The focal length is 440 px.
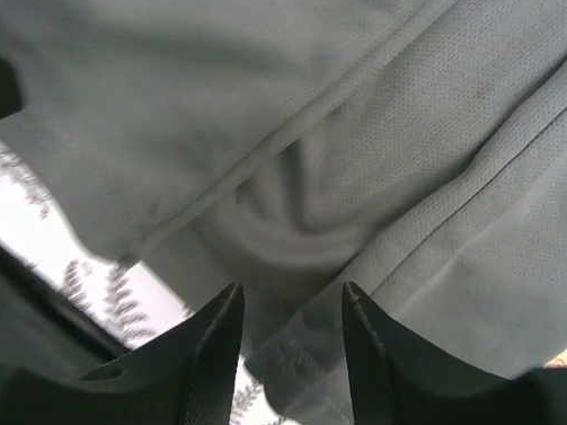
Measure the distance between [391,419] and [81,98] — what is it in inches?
5.81

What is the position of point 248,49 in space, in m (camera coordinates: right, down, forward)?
(-0.012, -0.054, 0.150)

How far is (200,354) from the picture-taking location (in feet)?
0.281

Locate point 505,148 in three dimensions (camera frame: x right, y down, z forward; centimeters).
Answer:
(7.6, -2.2, 15.0)

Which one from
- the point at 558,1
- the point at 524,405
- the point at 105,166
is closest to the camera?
the point at 524,405

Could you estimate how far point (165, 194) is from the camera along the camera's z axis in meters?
0.167

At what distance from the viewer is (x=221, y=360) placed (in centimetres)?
10.1

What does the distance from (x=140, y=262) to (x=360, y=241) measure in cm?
8.6

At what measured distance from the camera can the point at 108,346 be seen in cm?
18.8

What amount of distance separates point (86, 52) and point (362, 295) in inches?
4.88

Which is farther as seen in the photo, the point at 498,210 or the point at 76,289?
the point at 76,289

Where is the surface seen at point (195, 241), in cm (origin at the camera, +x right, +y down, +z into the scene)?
(-3.3, 1.1, 17.0)

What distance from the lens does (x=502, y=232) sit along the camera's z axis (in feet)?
0.517

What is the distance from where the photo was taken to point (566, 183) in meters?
0.151

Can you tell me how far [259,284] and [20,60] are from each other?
0.117 m

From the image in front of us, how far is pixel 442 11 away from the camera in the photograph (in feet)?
0.465

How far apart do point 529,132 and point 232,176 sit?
10.3 centimetres

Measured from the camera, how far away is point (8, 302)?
0.188 metres

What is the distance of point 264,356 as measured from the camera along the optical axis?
0.561ft

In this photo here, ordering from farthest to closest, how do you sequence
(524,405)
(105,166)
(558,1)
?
(105,166) > (558,1) > (524,405)

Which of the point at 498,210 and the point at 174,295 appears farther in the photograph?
the point at 174,295

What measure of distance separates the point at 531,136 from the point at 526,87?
0.65 inches
